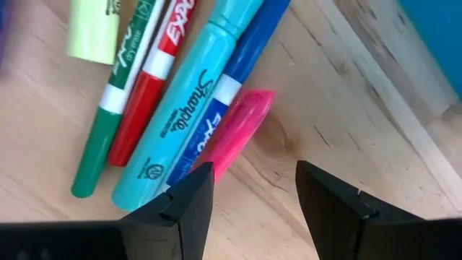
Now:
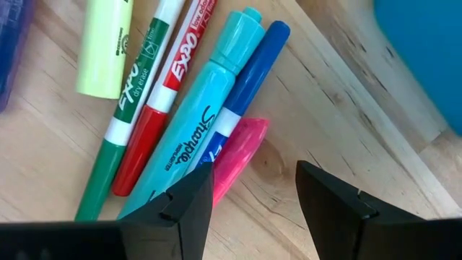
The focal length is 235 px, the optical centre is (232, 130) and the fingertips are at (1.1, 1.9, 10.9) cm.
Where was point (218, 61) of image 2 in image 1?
[217, 22]
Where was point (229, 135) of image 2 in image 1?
[229, 104]
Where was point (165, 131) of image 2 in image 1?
[162, 98]
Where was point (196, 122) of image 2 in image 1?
[192, 87]
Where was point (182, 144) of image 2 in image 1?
[178, 109]
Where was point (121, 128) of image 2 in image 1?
[116, 94]
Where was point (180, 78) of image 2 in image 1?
[176, 41]
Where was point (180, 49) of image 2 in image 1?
[175, 9]
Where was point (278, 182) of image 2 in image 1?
[280, 156]
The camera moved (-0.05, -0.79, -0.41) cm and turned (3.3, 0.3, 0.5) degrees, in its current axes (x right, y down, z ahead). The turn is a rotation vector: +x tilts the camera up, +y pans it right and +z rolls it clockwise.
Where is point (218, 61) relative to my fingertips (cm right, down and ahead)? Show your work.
In image 1: (217, 22)
Lens distortion: small
Without the rotation = (217, 22) rotated by (-3.3, -0.3, -0.5) degrees = (215, 38)
Disparity in y = 38 - 61 = -23 px
Pixels from centre = 38 - 130 = -92 px
Depth = (focal length * move down - pixels from centre * move ahead) / disparity = (235 * (-0.79) - (-92) * (-0.41)) / (-23) = (-185.65 - 37.72) / (-23) = -223.37 / (-23) = 9.7 cm
Right of the camera = (x - centre x) * depth / focal length = (218 - 232) * 9.7 / 235 = -0.6 cm
Down from the camera = (y - centre y) * depth / focal length = (61 - 130) * 9.7 / 235 = -2.8 cm
From the fingertips = (right, down, depth) - fingertips = (-0.6, -2.8, 9.7) - (1.1, 1.9, 10.9) = (-1.7, -4.7, -1.2) cm
Between the fingers? no
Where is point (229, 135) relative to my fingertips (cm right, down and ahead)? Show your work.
In image 1: (229, 104)
Lens distortion: small
Without the rotation = (229, 104) rotated by (-3.3, -0.3, -0.5) degrees = (228, 118)
Disparity in y = 118 - 135 = -17 px
Pixels from centre = 118 - 130 = -12 px
Depth = (focal length * move down - pixels from centre * move ahead) / disparity = (235 * (-0.79) - (-12) * (-0.41)) / (-17) = (-185.65 - 4.92) / (-17) = -190.57 / (-17) = 11.2 cm
Right of the camera = (x - centre x) * depth / focal length = (229 - 232) * 11.2 / 235 = -0.1 cm
Down from the camera = (y - centre y) * depth / focal length = (135 - 130) * 11.2 / 235 = 0.2 cm
From the fingertips = (right, down, depth) - fingertips = (-0.1, 0.2, 11.2) - (1.1, 1.9, 10.9) = (-1.2, -1.7, 0.3) cm
Between the fingers? maybe
